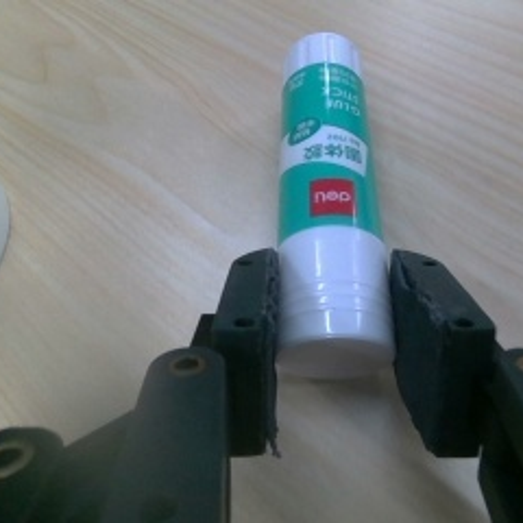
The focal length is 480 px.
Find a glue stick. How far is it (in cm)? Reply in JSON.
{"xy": [334, 303], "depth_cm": 8.6}
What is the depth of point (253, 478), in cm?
10.5
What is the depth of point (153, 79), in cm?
17.9
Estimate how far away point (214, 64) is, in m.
0.18
